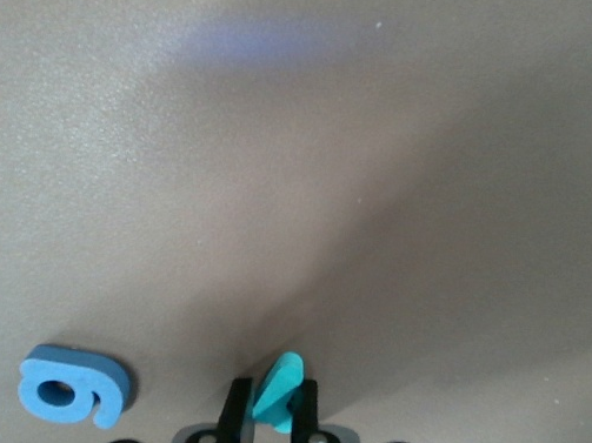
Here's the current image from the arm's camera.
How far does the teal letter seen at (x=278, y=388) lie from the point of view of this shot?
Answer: About 14.9 cm
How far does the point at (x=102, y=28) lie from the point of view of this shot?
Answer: About 12.5 cm
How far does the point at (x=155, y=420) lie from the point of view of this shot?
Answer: About 15.9 cm
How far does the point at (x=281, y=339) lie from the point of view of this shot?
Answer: About 15.2 cm
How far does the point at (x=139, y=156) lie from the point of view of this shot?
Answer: About 13.4 cm
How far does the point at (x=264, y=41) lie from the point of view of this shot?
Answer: About 12.7 cm
